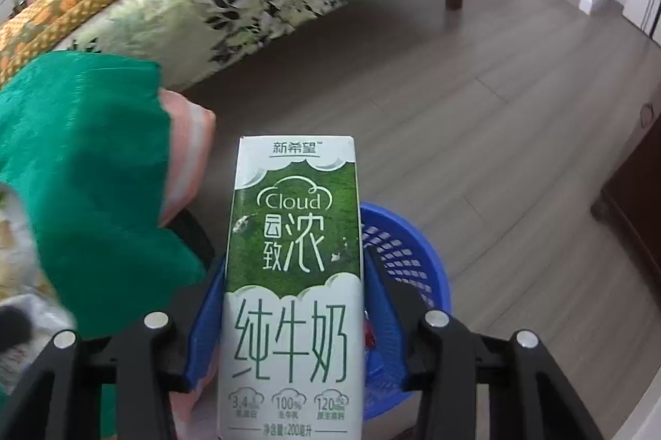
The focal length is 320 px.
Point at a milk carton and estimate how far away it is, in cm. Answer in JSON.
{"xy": [292, 365], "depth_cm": 8.8}
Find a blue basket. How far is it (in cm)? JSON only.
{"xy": [410, 257], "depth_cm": 36.4}
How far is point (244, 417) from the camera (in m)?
0.080
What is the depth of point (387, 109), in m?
0.755
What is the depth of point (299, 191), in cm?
11.9
